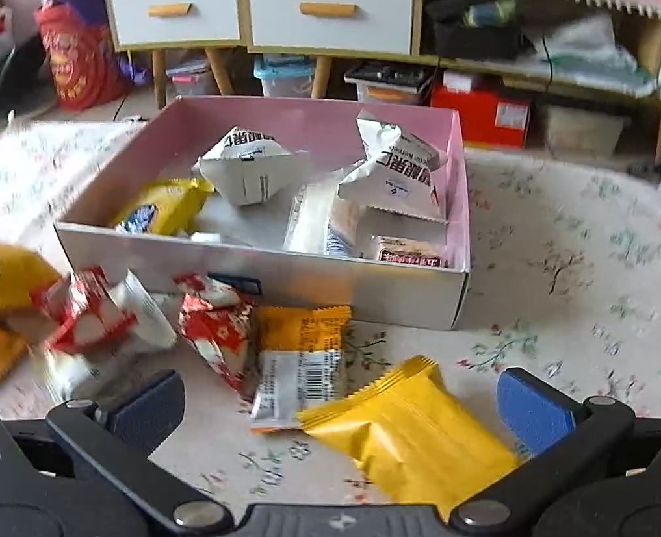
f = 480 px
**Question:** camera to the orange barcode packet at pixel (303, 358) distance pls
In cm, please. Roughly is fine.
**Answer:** 24 cm

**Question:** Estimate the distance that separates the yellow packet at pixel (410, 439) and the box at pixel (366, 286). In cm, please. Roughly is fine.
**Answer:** 9 cm

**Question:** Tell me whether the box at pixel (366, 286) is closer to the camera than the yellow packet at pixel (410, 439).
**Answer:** no

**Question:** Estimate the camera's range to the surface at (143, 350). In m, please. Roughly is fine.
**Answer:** 0.24 m

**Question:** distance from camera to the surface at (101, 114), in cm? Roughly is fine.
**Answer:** 124 cm

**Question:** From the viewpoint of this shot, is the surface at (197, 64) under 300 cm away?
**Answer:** yes

